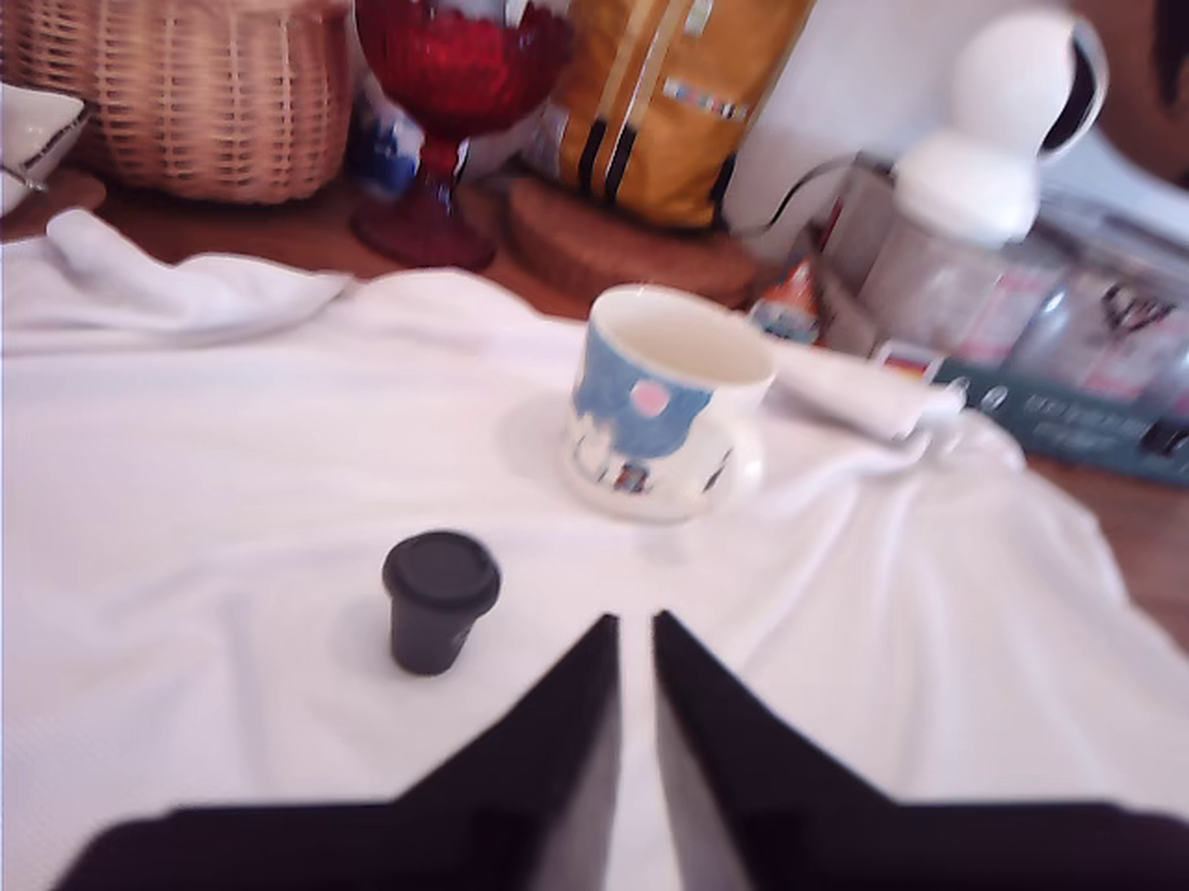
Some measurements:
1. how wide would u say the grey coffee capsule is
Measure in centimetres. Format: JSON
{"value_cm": 3.3}
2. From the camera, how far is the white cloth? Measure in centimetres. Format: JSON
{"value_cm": 33.1}
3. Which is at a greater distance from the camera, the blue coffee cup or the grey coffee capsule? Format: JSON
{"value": "blue coffee cup"}
